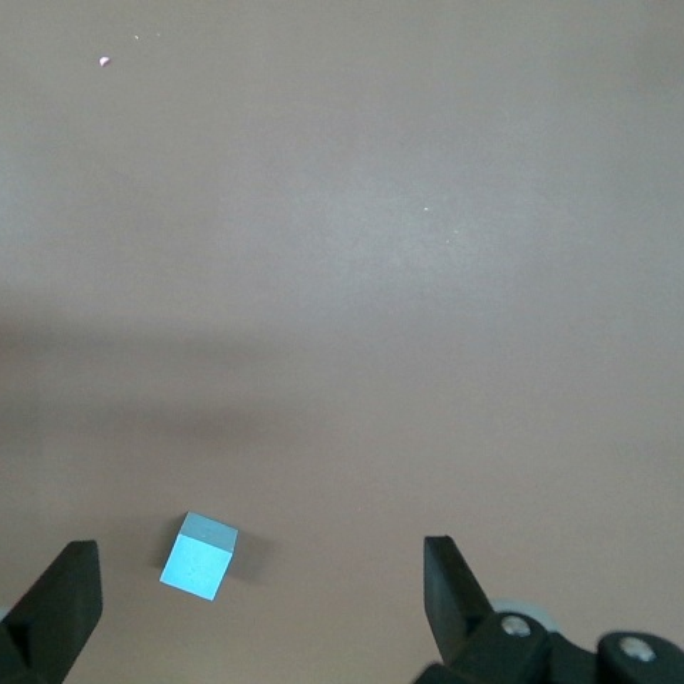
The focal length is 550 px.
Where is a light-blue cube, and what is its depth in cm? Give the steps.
Location: (203, 549)
Opposite edges: (175, 545), (227, 567)
Apparent size = sqrt((227 - 175)^2 + (567 - 545)^2) = 56 px
Real size ≈ 6.0 cm
Depth = focal length * real size / apparent size = 550 * 6.0 / 56 = 58.9 cm
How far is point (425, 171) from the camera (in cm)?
59.2
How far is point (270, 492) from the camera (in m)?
0.632
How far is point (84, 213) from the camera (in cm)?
59.6
